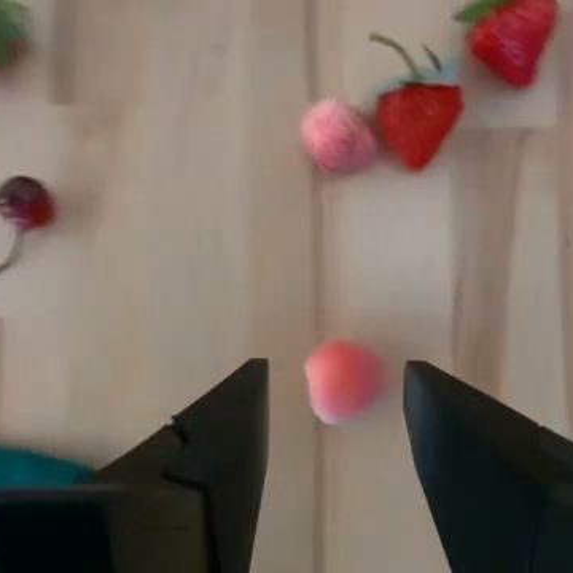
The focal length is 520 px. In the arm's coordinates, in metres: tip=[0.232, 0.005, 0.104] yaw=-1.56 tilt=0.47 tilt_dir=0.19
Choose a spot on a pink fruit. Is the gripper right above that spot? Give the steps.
Pink fruit: pixel (344, 365)
Spot straight below the gripper: (339, 368)
Gap right in the picture ~ 0.002 m
Gap up in the picture ~ 0.001 m
Picture right, in the arm's axes = (cos(yaw), sin(yaw)) = (cos(-1.56), sin(-1.56)) = (0.011, -1.000)
Picture up, in the arm's axes = (-sin(yaw), cos(yaw)) = (1.000, 0.011)
Move = gap right * picture right + gap up * picture up = 0.002 * (0.011, -1.000) + 0.001 * (1.000, 0.011) = (0.001, -0.002) m
Goal = tip + move = (0.232, 0.005) + (0.001, -0.002) = (0.233, 0.003) m
Distance to move = sqrt(0.001**2 + (-0.002)**2) = 0.002 m
Lined up (within 0.02 m)? 0.002 < 0.02, so yes
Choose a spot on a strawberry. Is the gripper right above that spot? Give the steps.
Strawberry: pixel (419, 110)
Spot straight below the gripper: (339, 368)
Gap right in the picture ~ 0.032 m
Gap up in the picture ~ 0.097 m
Picture right, in the arm's axes = (cos(yaw), sin(yaw)) = (cos(-1.56), sin(-1.56)) = (0.011, -1.000)
Picture up, in the arm's axes = (-sin(yaw), cos(yaw)) = (1.000, 0.011)
Move = gap right * picture right + gap up * picture up = 0.032 * (0.011, -1.000) + 0.097 * (1.000, 0.011) = (0.097, -0.031) m
Goal = tip + move = (0.232, 0.005) + (0.097, -0.031) = (0.329, -0.026) m
Distance to move = sqrt(0.097**2 + (-0.031)**2) = 0.102 m
Lined up (within 0.02 m)? 0.102 >= 0.02, so no
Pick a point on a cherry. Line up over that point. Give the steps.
Cherry: pixel (23, 199)
Spot straight below the gripper: (339, 368)
Gap right in the picture ~ -0.127 m
Gap up in the picture ~ 0.068 m
Picture right, in the arm's axes = (cos(yaw), sin(yaw)) = (cos(-1.56), sin(-1.56)) = (0.011, -1.000)
Picture up, in the arm's axes = (-sin(yaw), cos(yaw)) = (1.000, 0.011)
Move = gap right * picture right + gap up * picture up = -0.127 * (0.011, -1.000) + 0.068 * (1.000, 0.011) = (0.067, 0.128) m
Goal = tip + move = (0.232, 0.005) + (0.067, 0.128) = (0.299, 0.133) m
Distance to move = sqrt(0.067**2 + 0.128**2) = 0.144 m
Lined up to begin with (within 0.02 m)? 0.144 >= 0.02, so no
